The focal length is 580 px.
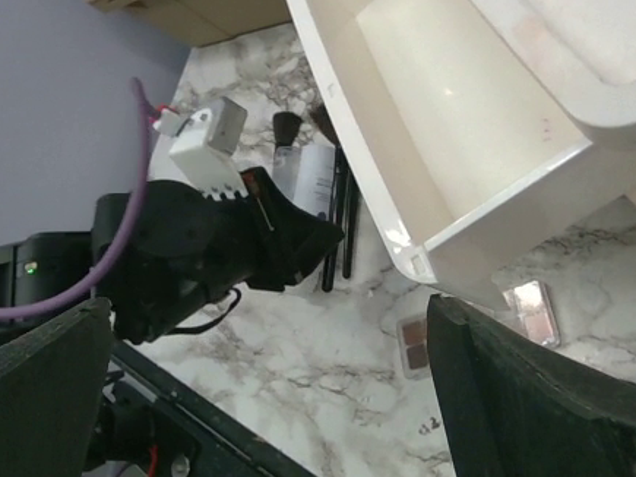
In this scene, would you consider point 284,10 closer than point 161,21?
Yes

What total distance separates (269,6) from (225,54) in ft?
0.464

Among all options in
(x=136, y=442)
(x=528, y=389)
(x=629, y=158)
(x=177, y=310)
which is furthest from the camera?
(x=136, y=442)

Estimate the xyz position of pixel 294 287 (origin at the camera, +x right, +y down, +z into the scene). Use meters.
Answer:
(-0.026, 0.052, 0.618)

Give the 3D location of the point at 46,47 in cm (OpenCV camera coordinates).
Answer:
(-39.0, -27.4, 79.8)

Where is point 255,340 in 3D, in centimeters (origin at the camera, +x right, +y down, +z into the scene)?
(-7.0, 11.2, 63.4)

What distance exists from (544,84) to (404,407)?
346mm

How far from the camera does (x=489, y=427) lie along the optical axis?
0.106 meters

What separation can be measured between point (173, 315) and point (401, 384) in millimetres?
218

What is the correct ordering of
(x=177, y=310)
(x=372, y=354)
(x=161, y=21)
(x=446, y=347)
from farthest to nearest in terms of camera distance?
(x=161, y=21)
(x=372, y=354)
(x=177, y=310)
(x=446, y=347)

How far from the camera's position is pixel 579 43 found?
222 millimetres

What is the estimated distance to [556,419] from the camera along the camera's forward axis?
7.9cm

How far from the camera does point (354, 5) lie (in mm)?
420

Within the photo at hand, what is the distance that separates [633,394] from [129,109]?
0.922 meters

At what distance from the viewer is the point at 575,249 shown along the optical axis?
44.2 cm

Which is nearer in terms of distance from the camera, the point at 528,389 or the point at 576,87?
the point at 528,389

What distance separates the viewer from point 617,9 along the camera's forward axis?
21.7 cm

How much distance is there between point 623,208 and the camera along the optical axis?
428 millimetres

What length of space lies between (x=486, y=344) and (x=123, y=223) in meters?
0.265

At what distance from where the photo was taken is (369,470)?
502 mm

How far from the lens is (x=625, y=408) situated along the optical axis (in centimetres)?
7.5

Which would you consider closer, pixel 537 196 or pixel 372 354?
pixel 537 196

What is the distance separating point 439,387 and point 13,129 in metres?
0.817
